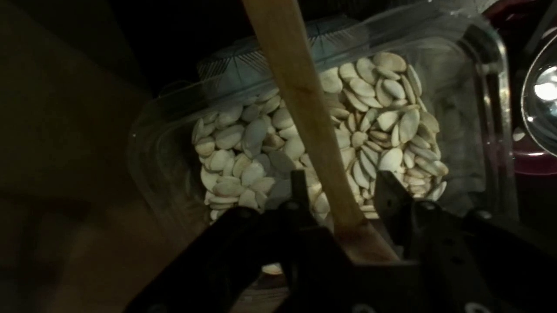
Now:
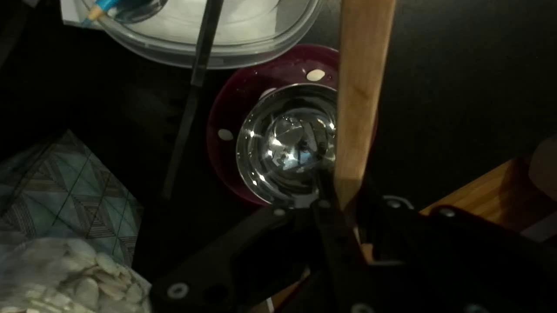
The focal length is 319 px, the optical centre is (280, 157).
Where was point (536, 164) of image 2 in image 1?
out of view
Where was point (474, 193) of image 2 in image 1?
out of view
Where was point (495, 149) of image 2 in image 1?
out of view
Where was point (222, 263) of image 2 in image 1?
on the gripper
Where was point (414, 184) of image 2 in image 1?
out of view
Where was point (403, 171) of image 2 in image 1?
out of view
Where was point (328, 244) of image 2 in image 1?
on the gripper
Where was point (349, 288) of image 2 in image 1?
on the gripper
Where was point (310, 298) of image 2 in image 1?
on the gripper
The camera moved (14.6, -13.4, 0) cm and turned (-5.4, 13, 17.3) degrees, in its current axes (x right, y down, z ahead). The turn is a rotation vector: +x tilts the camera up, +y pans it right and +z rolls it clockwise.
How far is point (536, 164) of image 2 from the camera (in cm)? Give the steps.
Match in image 1: out of view, so can't triangulate
Depth by eye ≈ 158.4 cm
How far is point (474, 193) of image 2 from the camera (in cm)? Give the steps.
Match in image 1: out of view, so can't triangulate
Depth by eye ≈ 162.7 cm
